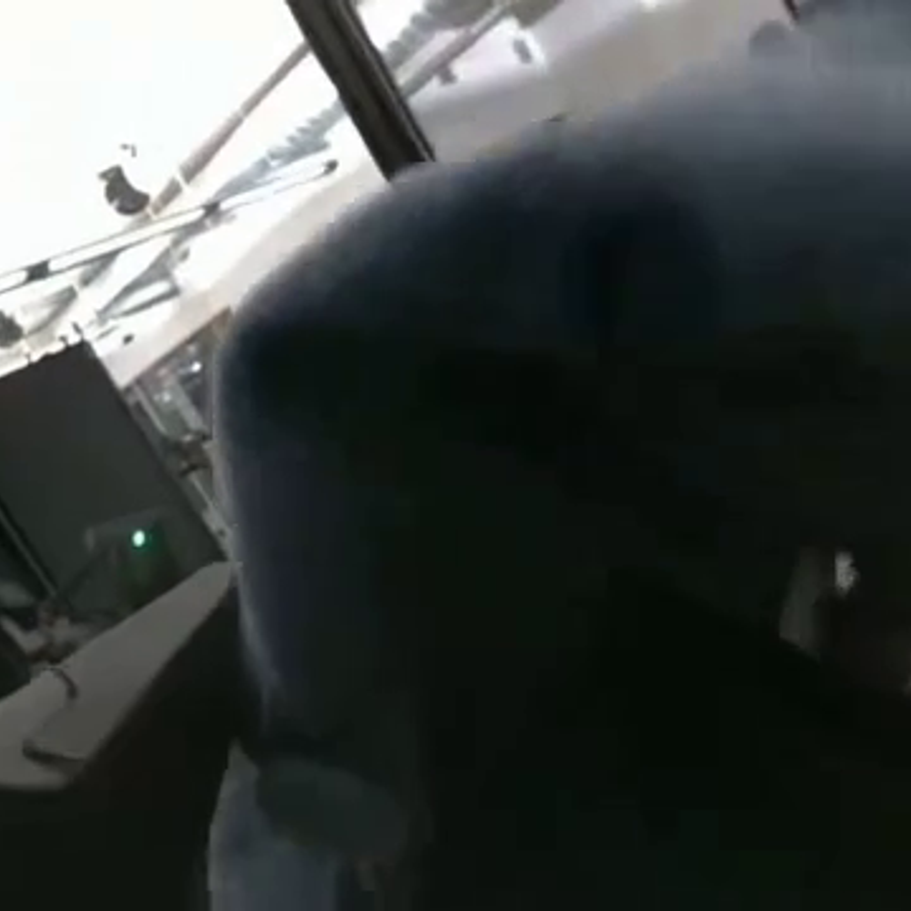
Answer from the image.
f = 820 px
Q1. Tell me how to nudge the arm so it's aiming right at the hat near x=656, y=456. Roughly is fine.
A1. right by 2 cm; up by 3 cm

